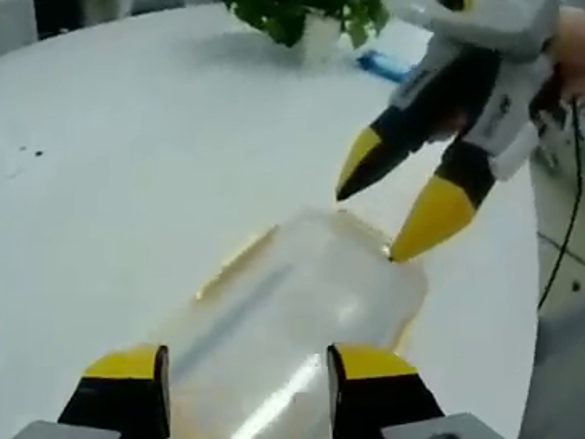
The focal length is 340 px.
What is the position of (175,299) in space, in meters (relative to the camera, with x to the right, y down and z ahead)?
(-0.087, 0.063, 0.246)

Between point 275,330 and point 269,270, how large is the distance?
5.6 cm

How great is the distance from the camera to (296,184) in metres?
0.374

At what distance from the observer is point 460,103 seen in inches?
7.54

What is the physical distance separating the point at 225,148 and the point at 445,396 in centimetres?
35.0

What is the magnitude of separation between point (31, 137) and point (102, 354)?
337mm

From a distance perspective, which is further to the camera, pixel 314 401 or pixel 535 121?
pixel 314 401

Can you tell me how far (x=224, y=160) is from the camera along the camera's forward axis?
382mm

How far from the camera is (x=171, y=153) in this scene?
0.375 meters

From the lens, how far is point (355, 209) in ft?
1.183

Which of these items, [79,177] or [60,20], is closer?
[79,177]

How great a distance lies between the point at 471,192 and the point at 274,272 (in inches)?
7.01

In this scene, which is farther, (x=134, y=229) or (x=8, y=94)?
(x=8, y=94)

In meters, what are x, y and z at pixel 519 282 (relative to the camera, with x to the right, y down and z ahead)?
(0.259, 0.076, 0.320)

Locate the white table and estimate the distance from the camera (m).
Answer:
(45, 219), 0.267 m

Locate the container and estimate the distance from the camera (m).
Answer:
(283, 340), 0.240 m

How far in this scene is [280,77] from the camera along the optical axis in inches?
23.70

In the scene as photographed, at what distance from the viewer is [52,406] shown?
0.524 feet

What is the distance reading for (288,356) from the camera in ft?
0.760
